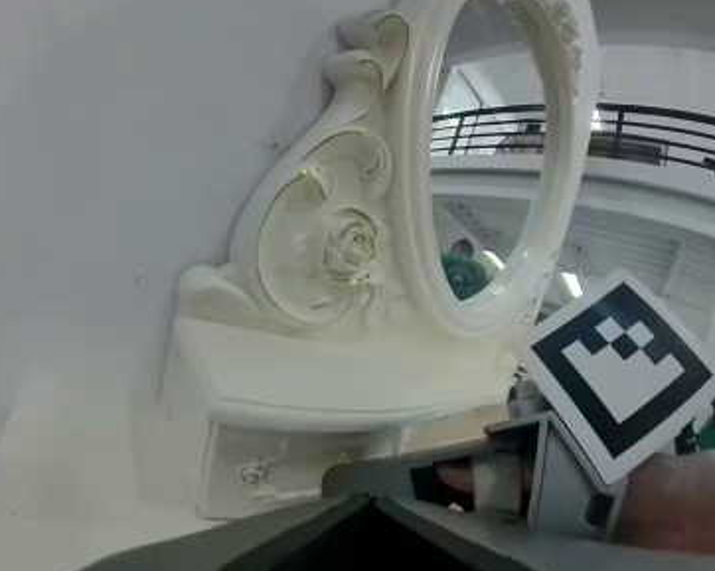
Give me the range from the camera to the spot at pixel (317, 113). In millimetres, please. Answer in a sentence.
In camera coordinates, the spot at pixel (317, 113) has a depth of 279 millimetres.

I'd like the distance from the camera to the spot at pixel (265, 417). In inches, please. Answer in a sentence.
Along the camera's viewing axis, the spot at pixel (265, 417) is 4.8 inches out.

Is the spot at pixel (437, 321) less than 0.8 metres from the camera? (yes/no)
Yes.

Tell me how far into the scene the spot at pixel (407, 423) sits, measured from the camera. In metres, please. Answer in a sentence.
Relative to the camera, the spot at pixel (407, 423) sits at a depth of 0.182 metres.

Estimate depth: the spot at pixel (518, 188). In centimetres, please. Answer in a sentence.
From the lens, the spot at pixel (518, 188) is about 315.6 centimetres away.

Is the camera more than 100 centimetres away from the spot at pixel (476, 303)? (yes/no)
No.

